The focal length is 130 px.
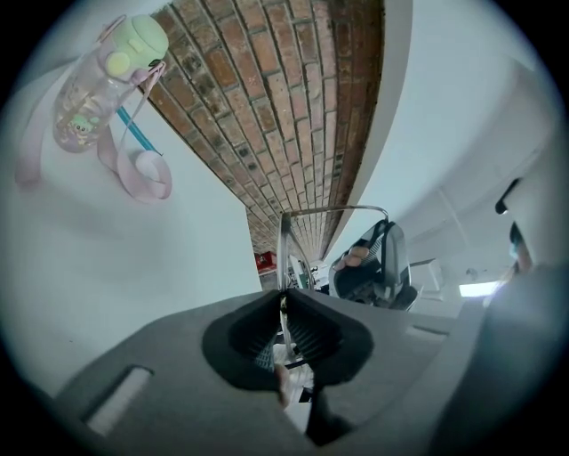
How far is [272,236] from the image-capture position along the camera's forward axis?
132.3cm

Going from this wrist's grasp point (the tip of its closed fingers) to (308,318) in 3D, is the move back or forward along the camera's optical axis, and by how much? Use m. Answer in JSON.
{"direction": "back", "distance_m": 0.033}

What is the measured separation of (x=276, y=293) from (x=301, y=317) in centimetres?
2.6

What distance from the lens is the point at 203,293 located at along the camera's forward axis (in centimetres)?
26.2

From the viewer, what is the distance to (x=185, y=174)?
0.312 meters

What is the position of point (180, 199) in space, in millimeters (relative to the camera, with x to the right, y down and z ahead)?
(-258, -65, 276)

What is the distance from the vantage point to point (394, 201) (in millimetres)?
1050

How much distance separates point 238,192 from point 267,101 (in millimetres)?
418

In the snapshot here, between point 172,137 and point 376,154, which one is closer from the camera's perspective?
point 172,137

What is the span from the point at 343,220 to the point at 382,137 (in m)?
1.002

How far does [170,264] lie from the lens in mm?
205

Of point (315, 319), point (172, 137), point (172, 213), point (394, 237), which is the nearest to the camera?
point (315, 319)

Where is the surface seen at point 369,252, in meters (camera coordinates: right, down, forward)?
(0.118, 0.037, 0.170)

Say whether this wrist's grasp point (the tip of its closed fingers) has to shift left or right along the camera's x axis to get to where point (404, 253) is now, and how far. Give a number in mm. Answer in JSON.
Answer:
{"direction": "right", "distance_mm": 144}

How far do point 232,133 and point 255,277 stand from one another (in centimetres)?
56.4

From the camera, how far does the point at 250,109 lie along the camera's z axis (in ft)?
1.054

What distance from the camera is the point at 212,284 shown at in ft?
1.004

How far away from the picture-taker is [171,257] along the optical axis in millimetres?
212

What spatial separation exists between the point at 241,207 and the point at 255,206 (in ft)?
0.412

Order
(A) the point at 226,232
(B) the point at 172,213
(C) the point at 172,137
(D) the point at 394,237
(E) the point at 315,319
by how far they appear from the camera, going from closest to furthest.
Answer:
(E) the point at 315,319 < (D) the point at 394,237 < (B) the point at 172,213 < (C) the point at 172,137 < (A) the point at 226,232

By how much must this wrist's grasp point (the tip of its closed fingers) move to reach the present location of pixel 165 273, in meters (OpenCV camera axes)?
(-0.227, 0.033, 0.079)

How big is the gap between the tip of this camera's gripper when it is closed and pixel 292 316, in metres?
0.024

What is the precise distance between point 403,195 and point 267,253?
1630 mm

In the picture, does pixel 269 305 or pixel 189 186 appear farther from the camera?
pixel 189 186

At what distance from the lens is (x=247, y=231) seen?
2.138 feet

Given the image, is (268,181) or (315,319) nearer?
(315,319)

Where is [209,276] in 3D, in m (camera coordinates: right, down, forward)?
(-0.193, 0.127, 0.302)
